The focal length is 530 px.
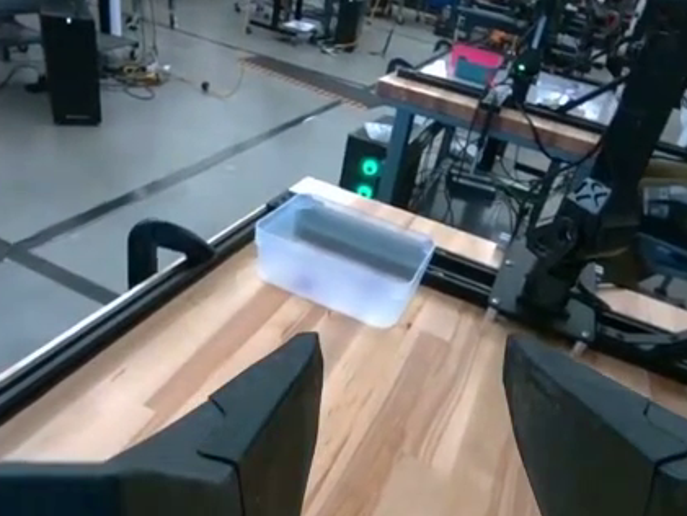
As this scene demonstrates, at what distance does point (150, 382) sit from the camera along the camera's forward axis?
1.503 ft

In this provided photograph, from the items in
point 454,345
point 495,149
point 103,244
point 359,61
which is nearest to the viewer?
point 454,345

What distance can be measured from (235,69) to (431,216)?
2903mm

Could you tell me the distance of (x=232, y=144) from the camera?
326.6 centimetres

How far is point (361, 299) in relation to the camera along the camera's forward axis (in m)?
0.573

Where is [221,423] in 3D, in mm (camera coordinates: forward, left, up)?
(67, 15, -21)

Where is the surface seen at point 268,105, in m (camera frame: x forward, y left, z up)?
(4.008, 0.554, 1.138)

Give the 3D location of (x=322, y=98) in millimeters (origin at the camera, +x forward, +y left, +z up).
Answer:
(4378, 166, 1303)

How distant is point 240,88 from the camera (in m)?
4.235

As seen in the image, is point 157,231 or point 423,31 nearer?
point 157,231

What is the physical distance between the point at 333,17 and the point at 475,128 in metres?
4.631

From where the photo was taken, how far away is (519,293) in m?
0.635

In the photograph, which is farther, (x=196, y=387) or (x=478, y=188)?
(x=478, y=188)

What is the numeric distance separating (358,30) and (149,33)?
212.6 centimetres

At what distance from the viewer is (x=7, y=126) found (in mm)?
2923

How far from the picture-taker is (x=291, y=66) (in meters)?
5.065

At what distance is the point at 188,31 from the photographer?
17.614 feet

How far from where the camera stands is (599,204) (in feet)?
1.738

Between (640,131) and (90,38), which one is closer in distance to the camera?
(640,131)

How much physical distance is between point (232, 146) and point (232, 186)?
547 mm

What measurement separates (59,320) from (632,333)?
169.5cm

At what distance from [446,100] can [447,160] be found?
99.0cm

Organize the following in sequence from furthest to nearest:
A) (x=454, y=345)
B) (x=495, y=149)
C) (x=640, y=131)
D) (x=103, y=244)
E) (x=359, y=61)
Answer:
(x=359, y=61), (x=495, y=149), (x=103, y=244), (x=454, y=345), (x=640, y=131)
